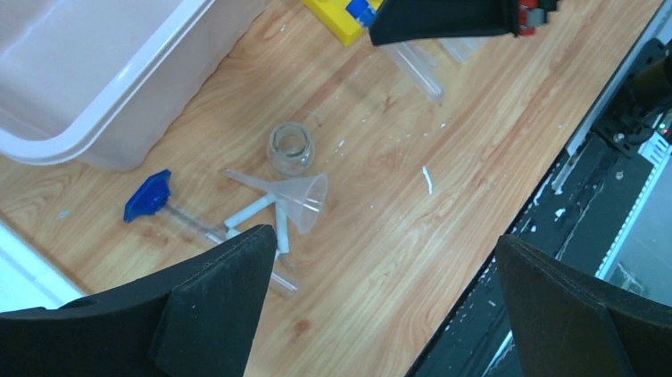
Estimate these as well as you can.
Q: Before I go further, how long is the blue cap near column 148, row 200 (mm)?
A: About 51 mm.
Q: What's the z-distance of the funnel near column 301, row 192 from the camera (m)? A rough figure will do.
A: About 0.38 m.
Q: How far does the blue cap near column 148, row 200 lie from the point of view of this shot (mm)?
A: About 340 mm.
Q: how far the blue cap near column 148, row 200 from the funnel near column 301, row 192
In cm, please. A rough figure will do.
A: About 13 cm.
